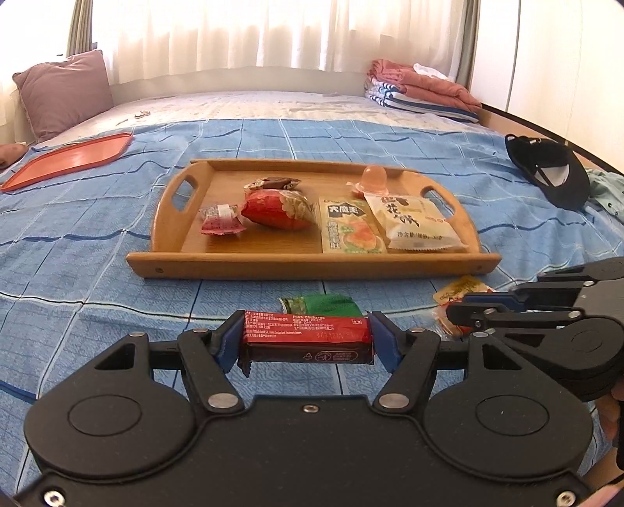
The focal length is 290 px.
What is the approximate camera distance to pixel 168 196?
0.932ft

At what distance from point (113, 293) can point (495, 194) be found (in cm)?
60.2

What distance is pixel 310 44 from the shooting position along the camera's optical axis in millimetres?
1283

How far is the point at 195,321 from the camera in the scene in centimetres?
20.0

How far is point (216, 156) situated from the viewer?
49.4cm

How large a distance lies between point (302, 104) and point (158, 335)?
110.7cm

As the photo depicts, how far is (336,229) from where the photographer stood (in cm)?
30.2

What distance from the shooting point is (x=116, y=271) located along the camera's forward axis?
23.0 centimetres

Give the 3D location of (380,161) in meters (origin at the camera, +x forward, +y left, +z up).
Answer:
(0.544, -0.135, 0.166)

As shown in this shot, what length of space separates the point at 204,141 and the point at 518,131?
1.32m

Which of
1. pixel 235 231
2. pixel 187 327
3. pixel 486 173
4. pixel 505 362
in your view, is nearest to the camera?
pixel 505 362

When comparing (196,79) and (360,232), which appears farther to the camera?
(196,79)

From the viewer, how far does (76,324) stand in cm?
17.2

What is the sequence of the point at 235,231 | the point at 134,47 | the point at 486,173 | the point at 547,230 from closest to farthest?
the point at 235,231
the point at 547,230
the point at 486,173
the point at 134,47

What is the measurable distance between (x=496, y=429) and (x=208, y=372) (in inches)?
2.87

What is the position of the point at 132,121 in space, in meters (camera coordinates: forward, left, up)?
(0.810, 0.625, 0.433)

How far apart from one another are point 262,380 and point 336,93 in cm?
158.0

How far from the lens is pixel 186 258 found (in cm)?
22.5

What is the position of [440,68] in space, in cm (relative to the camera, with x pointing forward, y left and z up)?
(145.7, -81.9, 111.8)

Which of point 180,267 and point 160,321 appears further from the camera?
point 180,267

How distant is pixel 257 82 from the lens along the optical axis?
54.51 inches

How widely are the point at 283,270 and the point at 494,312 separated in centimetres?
16.4

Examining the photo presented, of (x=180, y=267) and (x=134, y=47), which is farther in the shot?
(x=134, y=47)
